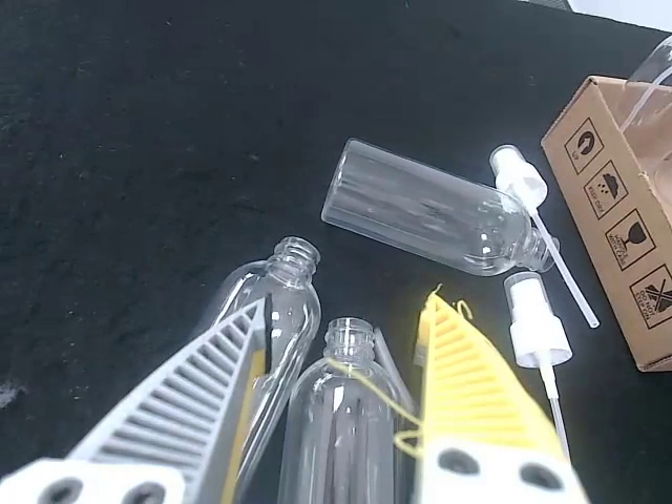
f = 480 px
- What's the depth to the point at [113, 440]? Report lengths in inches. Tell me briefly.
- The camera sees the point at [113, 440] at a depth of 3.2 inches.
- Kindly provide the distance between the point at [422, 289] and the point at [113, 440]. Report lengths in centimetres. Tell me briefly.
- distance from the point at [422, 289] to the point at [113, 440] is roughly 17.7 centimetres
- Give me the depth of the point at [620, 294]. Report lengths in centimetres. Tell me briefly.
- The point at [620, 294] sits 25.0 centimetres from the camera.
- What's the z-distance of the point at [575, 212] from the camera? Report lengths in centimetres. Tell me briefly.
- From the viewpoint of this photo, the point at [575, 212] is 28.4 centimetres away.
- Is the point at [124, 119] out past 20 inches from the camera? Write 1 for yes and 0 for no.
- 0
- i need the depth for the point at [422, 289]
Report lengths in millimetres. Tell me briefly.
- Looking through the camera, the point at [422, 289] is about 236 millimetres away.
